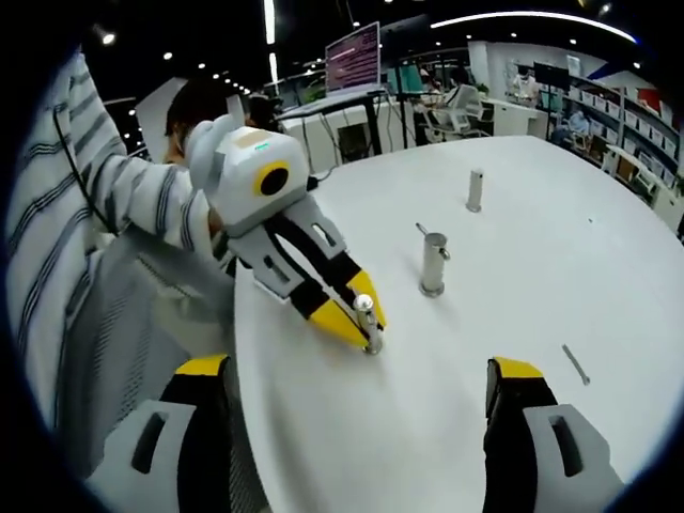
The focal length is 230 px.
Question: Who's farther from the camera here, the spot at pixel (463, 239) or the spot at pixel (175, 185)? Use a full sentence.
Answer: Out of the spot at pixel (463, 239) and the spot at pixel (175, 185), the one further from the camera is the spot at pixel (463, 239).

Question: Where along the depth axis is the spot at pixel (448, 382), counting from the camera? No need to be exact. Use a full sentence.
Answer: Seen from the camera, the spot at pixel (448, 382) lies at a depth of 15 centimeters.

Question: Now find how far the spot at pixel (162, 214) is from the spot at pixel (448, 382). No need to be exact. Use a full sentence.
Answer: The estimated distance from the spot at pixel (162, 214) to the spot at pixel (448, 382) is 31 centimeters.

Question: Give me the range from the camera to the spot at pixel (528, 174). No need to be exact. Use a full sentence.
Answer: The camera sees the spot at pixel (528, 174) at a depth of 38 centimeters.

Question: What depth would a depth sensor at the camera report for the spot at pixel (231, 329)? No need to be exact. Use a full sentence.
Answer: The image puts the spot at pixel (231, 329) at a depth of 25 centimeters.

